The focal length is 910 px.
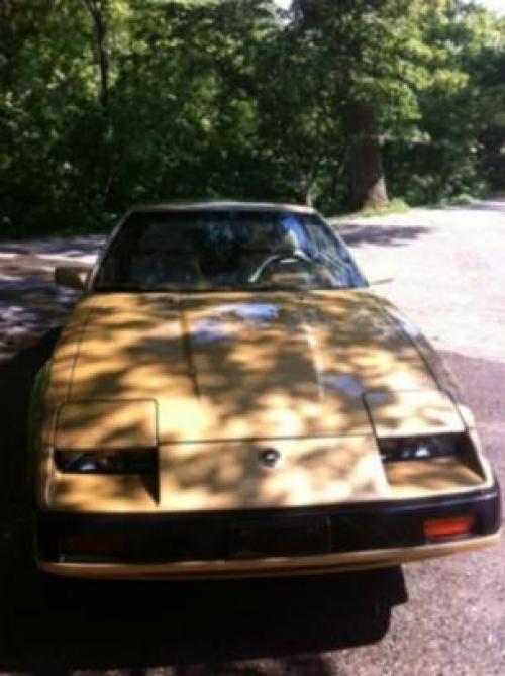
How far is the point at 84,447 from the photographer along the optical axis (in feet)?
9.75

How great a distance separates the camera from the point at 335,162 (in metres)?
22.8

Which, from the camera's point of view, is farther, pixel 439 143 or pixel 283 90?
pixel 439 143

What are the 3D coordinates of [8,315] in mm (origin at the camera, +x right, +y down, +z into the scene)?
(-2404, -219, 8938)

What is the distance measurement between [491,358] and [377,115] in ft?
41.1

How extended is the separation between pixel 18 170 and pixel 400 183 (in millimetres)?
12592

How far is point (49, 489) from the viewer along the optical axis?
113 inches

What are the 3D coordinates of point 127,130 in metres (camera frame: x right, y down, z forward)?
(-2.63, -4.37, 19.12)

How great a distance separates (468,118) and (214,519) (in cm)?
2787

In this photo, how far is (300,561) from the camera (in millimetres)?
2861

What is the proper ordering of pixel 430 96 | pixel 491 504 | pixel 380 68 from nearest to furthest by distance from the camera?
1. pixel 491 504
2. pixel 380 68
3. pixel 430 96

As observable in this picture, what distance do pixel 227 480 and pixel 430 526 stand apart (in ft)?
2.24

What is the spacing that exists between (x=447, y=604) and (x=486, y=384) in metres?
3.46

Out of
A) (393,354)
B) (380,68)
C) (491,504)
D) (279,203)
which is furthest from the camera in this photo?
(380,68)

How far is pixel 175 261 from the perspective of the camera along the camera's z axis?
185 inches

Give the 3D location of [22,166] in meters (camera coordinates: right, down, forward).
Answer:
(-5.12, -3.83, 20.22)

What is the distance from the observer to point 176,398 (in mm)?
3184

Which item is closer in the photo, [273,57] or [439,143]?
[273,57]

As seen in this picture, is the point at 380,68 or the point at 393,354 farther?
the point at 380,68

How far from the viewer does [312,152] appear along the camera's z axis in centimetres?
2089

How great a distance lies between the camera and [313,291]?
4500mm

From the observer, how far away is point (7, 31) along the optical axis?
19859 millimetres

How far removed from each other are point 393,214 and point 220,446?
59.5 ft
